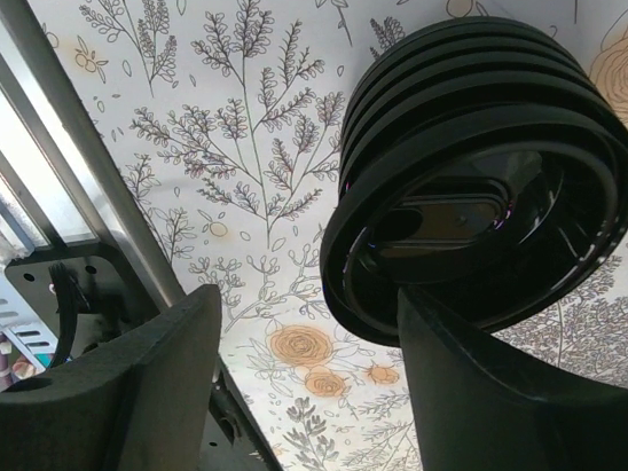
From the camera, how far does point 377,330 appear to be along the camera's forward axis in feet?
0.505

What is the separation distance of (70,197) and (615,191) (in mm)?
234

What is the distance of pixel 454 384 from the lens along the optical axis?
8.6cm

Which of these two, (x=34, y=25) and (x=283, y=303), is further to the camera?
(x=283, y=303)

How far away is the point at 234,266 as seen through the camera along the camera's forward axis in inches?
10.44

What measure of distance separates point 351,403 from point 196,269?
0.147 meters

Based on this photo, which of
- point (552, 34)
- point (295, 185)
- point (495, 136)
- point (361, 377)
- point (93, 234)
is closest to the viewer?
point (495, 136)

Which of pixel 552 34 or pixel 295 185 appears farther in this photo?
pixel 295 185

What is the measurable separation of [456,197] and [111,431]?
103mm

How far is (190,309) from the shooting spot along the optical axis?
0.117 metres

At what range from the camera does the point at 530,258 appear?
0.507ft

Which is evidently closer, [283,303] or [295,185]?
[295,185]

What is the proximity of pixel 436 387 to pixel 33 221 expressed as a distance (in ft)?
0.780

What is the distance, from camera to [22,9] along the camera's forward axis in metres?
0.190

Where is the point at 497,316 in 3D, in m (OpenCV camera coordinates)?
(0.061, 0.027, 0.163)

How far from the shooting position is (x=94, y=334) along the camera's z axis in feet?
1.000

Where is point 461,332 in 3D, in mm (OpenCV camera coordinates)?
(30, 20, 101)

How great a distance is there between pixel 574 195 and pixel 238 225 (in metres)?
0.157

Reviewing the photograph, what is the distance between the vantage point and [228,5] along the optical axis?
180 mm

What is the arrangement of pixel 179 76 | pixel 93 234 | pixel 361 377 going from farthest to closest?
1. pixel 361 377
2. pixel 93 234
3. pixel 179 76

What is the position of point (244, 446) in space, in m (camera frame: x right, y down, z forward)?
(-0.054, 0.164, 0.387)

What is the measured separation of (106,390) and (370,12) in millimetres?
157

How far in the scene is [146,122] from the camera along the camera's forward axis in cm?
21.5
